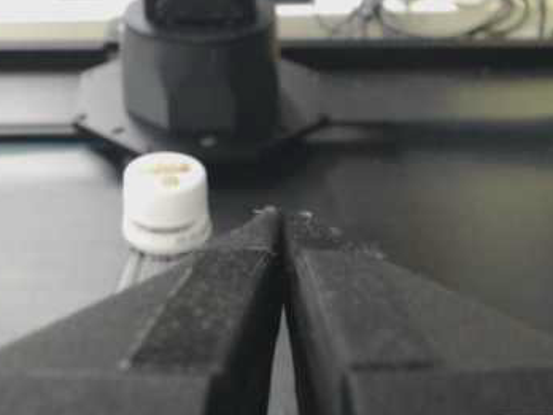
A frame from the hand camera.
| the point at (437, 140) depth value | 83.4 cm |
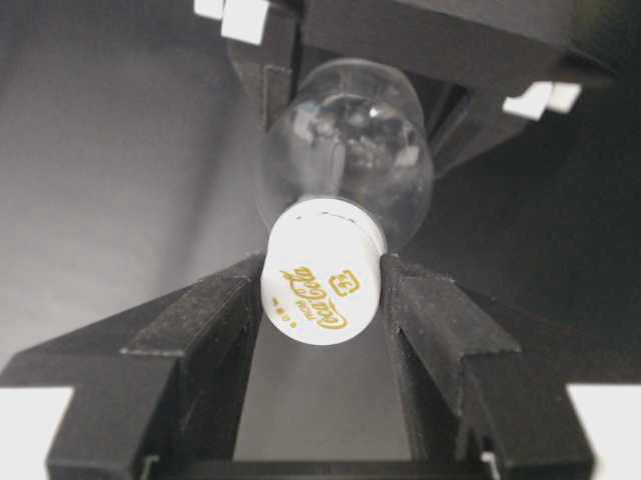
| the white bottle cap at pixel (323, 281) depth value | 15.7 cm |
